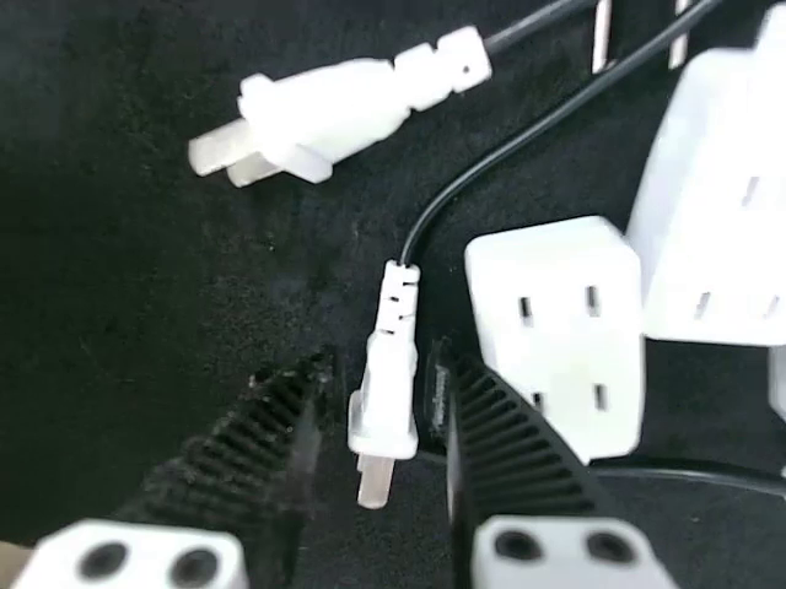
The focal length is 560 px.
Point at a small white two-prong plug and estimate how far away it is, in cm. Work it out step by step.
Position in the image: (383, 432)
Edge pixels: (381, 507), (384, 270)
Span in the image = √((384 − 381)² + (507 − 270)²) = 237 px
True span ≈ 5.2 cm
Depth = focal length × true span ÷ span in the image = 560 × 5.2 ÷ 237 = 12.3 cm
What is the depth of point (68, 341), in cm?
13.4
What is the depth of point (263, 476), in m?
0.091
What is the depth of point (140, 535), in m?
0.075
